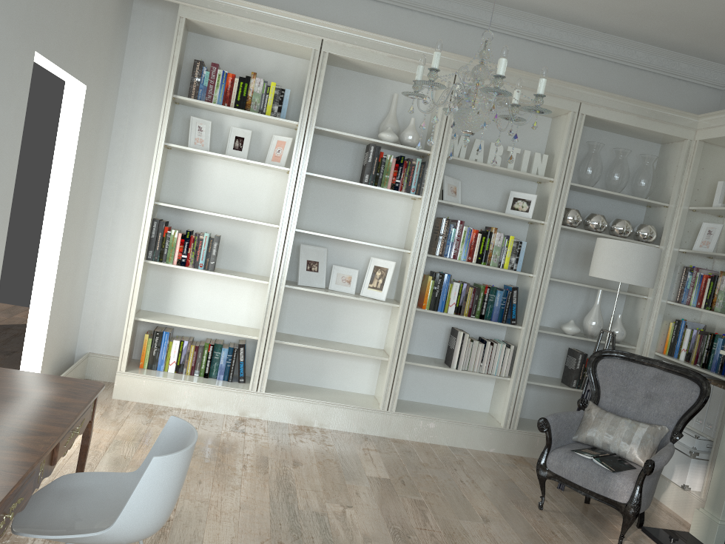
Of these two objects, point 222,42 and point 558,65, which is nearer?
point 222,42

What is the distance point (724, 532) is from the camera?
386 cm

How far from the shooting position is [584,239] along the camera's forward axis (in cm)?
536

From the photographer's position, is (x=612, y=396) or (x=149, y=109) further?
(x=149, y=109)

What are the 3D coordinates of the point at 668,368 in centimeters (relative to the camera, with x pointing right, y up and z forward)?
(195, -62, 416)

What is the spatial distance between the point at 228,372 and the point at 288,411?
0.53 metres

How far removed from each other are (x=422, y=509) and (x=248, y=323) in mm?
2022

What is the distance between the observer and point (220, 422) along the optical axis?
14.7ft

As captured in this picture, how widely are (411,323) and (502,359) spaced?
0.80m

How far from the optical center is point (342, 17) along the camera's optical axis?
4891 millimetres

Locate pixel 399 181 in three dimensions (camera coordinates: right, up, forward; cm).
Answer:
(26, 65, 475)

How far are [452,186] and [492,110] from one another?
8.05ft

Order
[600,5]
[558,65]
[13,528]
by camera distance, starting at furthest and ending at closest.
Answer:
[558,65] → [600,5] → [13,528]

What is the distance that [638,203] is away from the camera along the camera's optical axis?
5.33 metres

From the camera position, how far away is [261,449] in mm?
4136

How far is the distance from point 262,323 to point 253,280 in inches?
12.4

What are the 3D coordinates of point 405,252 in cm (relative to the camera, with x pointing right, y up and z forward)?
(31, 15, 480)

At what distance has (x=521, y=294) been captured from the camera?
5.17 m

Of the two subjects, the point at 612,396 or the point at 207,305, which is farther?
the point at 207,305

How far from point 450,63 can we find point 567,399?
289 cm

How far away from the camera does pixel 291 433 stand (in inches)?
179

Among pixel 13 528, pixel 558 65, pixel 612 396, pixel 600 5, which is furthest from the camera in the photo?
pixel 558 65

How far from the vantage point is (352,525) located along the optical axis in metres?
3.35
